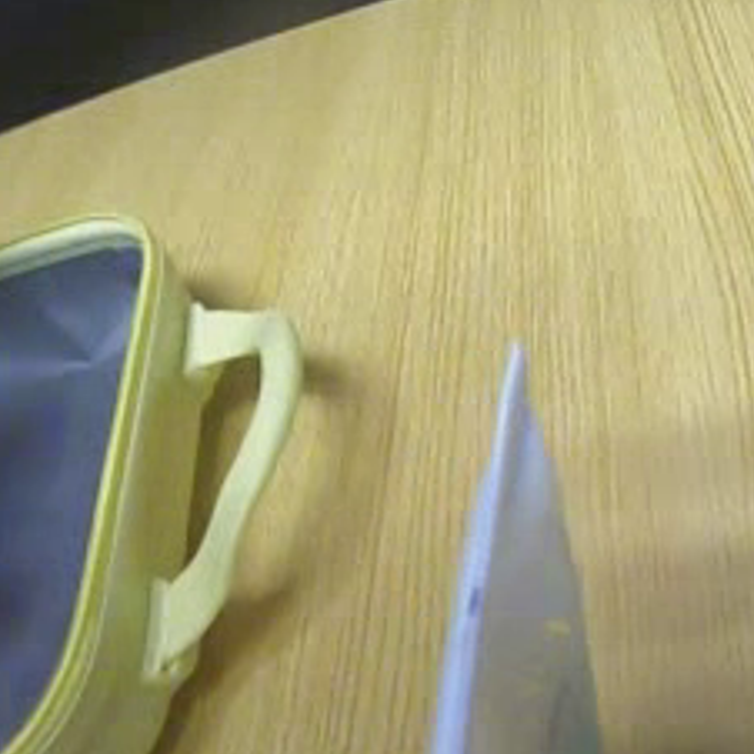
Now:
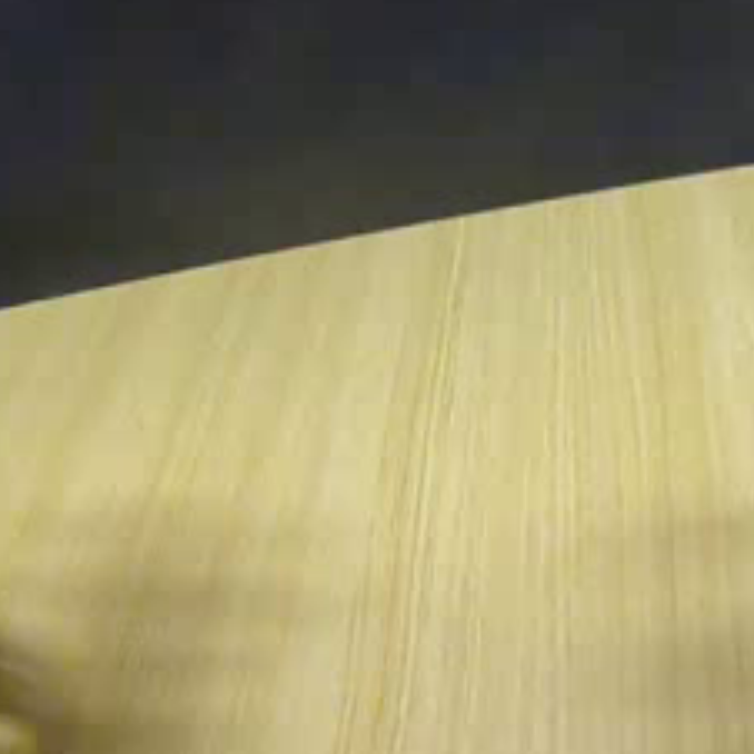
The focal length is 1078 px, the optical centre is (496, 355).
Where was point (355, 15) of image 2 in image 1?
out of view
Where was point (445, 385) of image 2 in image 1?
[717, 44]
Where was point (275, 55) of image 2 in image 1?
out of view
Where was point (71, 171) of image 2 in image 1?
out of view
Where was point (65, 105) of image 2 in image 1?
out of view
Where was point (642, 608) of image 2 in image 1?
out of view
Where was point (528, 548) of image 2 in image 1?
out of view
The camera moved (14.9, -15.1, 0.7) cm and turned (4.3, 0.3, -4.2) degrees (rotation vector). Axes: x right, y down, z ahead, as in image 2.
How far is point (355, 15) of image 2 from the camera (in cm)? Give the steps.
Match in image 1: out of view, so can't triangulate
Depth by eye: about 49.5 cm
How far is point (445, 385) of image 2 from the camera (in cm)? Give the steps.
Match in image 1: (717, 44)
Lens distortion: too large to triangulate
Depth by eye: about 53.7 cm
